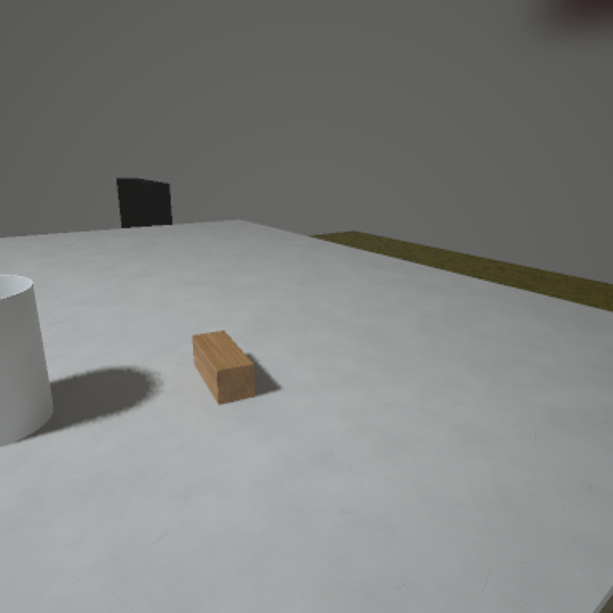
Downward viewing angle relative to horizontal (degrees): 19
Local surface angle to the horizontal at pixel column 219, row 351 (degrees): 0
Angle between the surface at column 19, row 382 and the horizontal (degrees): 89
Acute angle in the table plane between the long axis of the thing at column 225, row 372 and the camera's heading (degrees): 27
